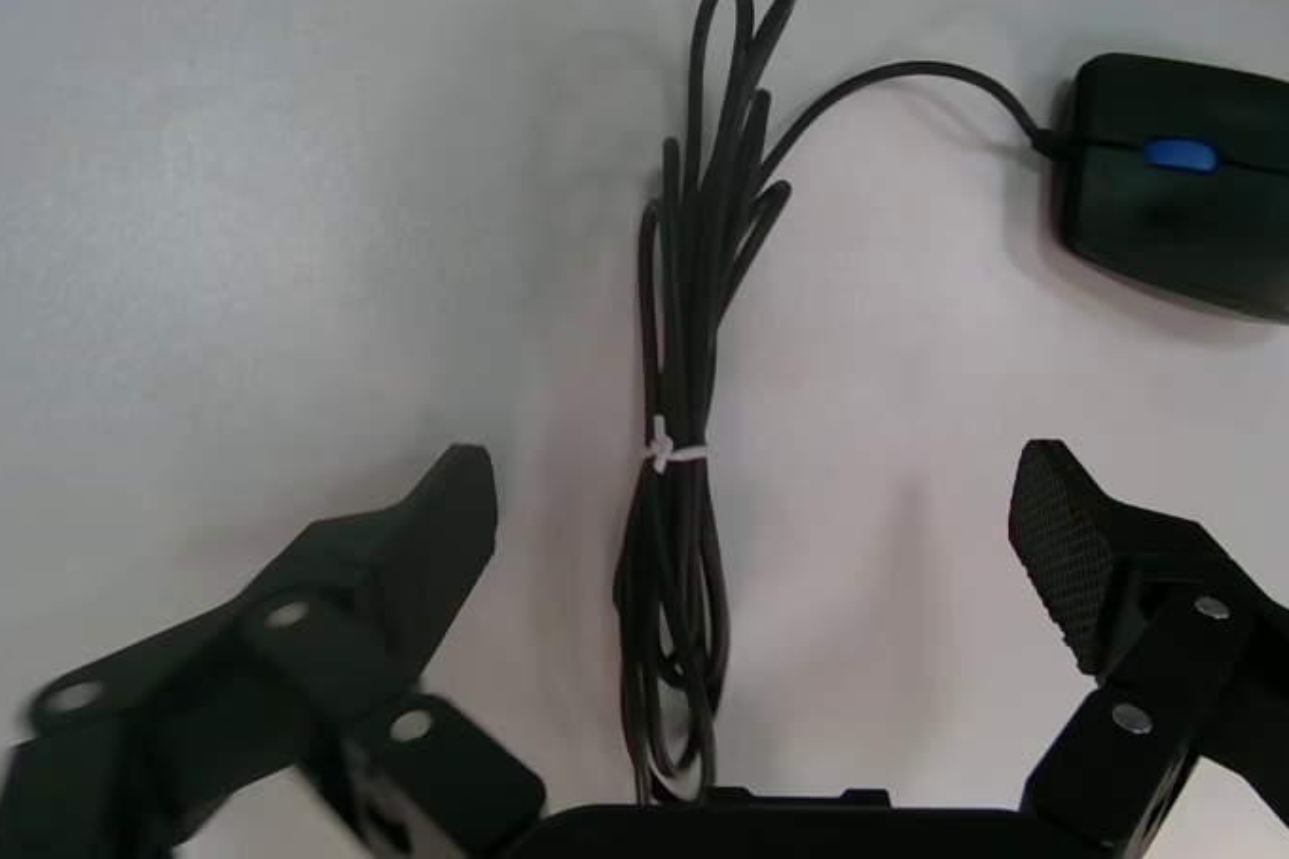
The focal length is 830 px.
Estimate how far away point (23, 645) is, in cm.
14.3
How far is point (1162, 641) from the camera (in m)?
0.091
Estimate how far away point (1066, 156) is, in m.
0.200
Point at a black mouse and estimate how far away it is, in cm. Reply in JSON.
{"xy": [1225, 203], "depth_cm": 20.0}
